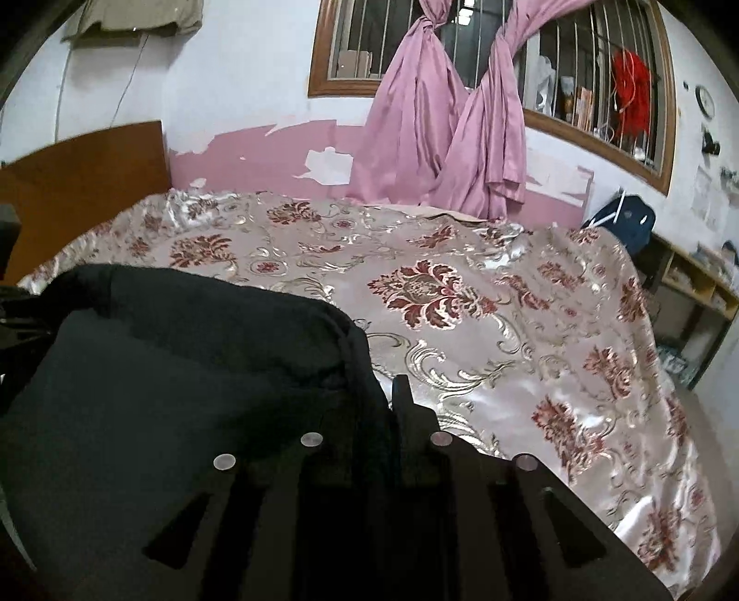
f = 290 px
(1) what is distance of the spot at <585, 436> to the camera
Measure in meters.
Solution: Approximately 0.296 m.
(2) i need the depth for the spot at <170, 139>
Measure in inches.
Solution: It's about 40.9 in away.
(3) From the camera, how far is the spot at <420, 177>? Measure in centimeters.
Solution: The camera is 99.2 cm from the spot at <420, 177>.
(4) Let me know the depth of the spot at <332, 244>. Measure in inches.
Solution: Maybe 27.5 in.
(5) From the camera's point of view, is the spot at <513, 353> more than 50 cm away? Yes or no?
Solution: no
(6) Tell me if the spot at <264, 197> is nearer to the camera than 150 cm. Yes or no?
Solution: yes
